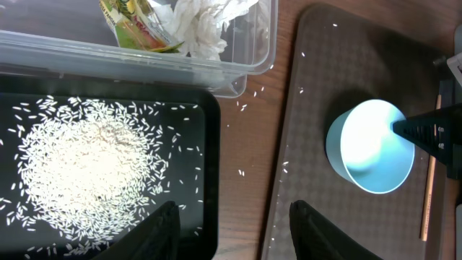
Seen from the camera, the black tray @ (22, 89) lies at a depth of 0.234 m.
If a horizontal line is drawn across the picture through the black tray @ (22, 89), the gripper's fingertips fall below it.
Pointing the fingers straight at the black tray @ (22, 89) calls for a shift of 0.212 m to the left and 0.006 m up.
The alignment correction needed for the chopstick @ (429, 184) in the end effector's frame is 0.318 m to the right and 0.172 m down.
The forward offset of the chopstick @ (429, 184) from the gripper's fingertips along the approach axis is 0.229 m.
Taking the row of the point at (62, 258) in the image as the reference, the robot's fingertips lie above it.
